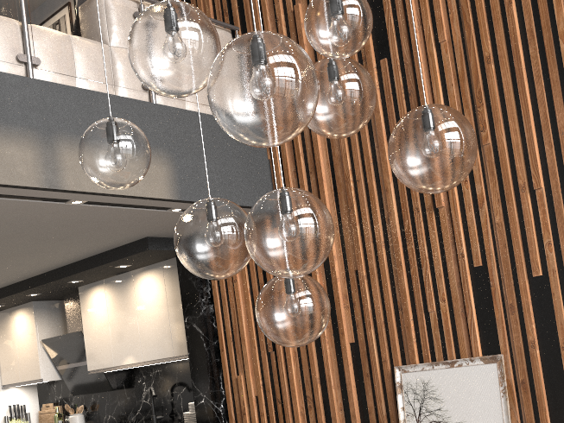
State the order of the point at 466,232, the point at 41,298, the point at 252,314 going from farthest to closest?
the point at 41,298
the point at 252,314
the point at 466,232

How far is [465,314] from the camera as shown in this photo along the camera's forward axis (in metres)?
4.30

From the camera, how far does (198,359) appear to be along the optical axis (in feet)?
18.5

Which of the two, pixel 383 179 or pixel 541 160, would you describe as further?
pixel 383 179

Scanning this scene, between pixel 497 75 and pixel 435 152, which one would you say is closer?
pixel 435 152

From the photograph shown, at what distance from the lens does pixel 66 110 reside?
4.28 m

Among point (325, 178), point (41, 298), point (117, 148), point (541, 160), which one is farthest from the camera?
point (41, 298)

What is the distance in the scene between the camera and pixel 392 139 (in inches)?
81.3

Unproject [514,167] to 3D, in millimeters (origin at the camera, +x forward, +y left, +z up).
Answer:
(4169, -1264, 233)

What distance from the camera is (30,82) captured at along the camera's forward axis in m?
4.16

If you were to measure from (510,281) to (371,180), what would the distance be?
112cm

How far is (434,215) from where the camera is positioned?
4.49m

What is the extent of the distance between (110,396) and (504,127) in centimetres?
494

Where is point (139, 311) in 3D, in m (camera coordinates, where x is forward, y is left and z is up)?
(6.49, 1.23, -0.86)

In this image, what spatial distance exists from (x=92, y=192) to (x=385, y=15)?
2.07m

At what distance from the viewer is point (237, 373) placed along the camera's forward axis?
18.2ft

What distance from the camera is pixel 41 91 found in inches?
165

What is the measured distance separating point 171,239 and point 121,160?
157 inches

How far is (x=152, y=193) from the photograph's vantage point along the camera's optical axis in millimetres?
4575

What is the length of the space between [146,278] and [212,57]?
4817 mm

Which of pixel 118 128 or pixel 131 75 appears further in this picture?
pixel 131 75

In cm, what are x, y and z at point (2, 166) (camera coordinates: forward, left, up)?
(391, 142, 22)

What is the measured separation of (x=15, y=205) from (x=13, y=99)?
607mm
